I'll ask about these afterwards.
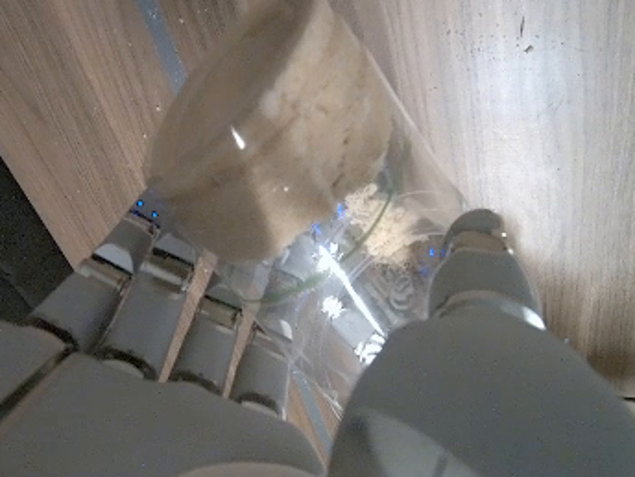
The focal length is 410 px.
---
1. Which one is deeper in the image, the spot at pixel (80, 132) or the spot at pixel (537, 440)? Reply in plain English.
Comparing how far the spot at pixel (537, 440) and the spot at pixel (80, 132) are from the camera, the farther is the spot at pixel (80, 132).
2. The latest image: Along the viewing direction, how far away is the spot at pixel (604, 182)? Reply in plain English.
The estimated depth of the spot at pixel (604, 182) from the camera is 382 millimetres.
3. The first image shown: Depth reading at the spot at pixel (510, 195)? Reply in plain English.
The distance from the camera to the spot at pixel (510, 195) is 397 millimetres.
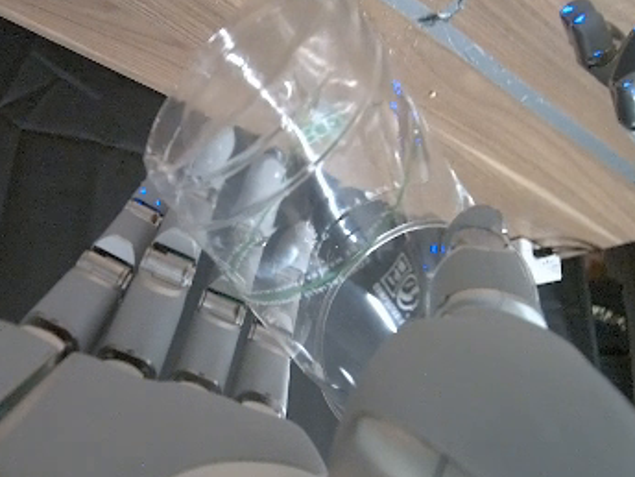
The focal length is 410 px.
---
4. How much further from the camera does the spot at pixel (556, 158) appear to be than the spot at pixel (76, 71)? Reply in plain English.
The difference in camera distance, the spot at pixel (556, 158) minus the spot at pixel (76, 71), is 183 millimetres.
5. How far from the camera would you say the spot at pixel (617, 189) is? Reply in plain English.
Relative to the camera, the spot at pixel (617, 189) sits at a depth of 756 millimetres.
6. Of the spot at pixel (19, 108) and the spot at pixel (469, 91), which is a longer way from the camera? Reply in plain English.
Comparing the spot at pixel (19, 108) with the spot at pixel (469, 91), the object at greater depth is the spot at pixel (469, 91).
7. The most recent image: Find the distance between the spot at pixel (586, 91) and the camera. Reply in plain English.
The estimated depth of the spot at pixel (586, 91) from the camera is 570 millimetres.
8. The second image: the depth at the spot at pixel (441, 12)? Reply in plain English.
The spot at pixel (441, 12) has a depth from the camera of 470 millimetres.
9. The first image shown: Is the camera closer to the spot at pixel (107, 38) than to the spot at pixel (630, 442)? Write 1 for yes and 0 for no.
0
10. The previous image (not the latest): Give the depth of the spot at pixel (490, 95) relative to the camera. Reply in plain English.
The depth of the spot at pixel (490, 95) is 360 millimetres.
